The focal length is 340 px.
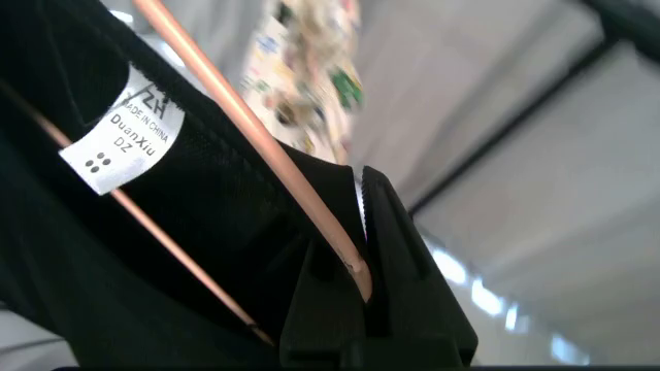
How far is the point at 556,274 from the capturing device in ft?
4.03

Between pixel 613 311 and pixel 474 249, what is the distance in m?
0.50

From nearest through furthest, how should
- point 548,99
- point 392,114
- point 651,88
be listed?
point 548,99, point 651,88, point 392,114

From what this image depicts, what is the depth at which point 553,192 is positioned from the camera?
104.0 centimetres

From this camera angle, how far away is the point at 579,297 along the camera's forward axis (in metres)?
1.23

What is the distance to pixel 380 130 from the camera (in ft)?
3.99

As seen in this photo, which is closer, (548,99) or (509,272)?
(548,99)

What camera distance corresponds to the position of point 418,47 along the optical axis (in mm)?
953

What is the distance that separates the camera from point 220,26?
1.36 metres

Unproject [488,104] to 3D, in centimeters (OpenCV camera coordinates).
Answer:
(45.3, -22.6, 92.4)

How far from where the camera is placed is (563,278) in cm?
122.0

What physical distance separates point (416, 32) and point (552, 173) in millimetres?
594

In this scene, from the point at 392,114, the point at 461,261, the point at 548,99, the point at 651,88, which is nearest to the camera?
the point at 548,99

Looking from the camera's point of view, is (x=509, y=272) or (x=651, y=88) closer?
(x=651, y=88)

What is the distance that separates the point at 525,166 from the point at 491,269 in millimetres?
565

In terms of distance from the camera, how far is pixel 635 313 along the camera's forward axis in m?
1.15

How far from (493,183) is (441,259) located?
0.46 meters

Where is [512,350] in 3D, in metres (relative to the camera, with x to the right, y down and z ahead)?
(0.773, 0.688, 1.365)

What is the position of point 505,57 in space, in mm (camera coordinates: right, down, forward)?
(456, -325, 836)

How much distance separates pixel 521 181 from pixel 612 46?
2.850 feet

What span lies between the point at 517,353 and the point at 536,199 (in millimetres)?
719

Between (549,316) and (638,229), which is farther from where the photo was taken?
(549,316)

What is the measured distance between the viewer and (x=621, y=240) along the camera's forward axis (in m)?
1.01
